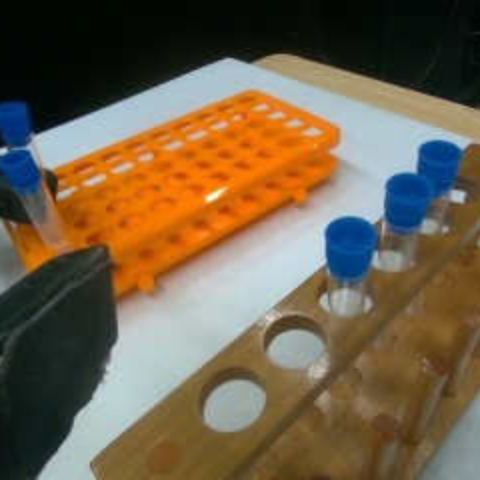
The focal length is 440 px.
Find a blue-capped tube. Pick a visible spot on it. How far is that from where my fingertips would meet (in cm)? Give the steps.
Where the fingertips would meet: pixel (307, 265), depth ≈ 11.2 cm
Blue-capped tube: pixel (349, 235), depth ≈ 14.2 cm
Ahead = object depth − fingertip depth = 14.2 − 11.2 = 3.0 cm
Right of the fingertips ≈ 1.6 cm
Down from the fingertips ≈ -0.8 cm
Straight-line distance = √(ahead² + right² + down²) = √(3.0² + 1.6² + (-0.8)²) = 3.5 cm
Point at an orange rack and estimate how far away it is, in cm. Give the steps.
Pixel: (161, 193)
Opposite edges: (72, 243), (337, 129)
Size in pixels = √((337 − 72)² + (243 − 129)²) = 288 px
True size ≈ 20.9 cm
Distance = focal length × true size / size in pixels = 440 × 20.9 / 288 = 31.9 cm
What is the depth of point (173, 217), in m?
0.281
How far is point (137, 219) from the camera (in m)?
0.288
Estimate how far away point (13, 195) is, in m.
0.244
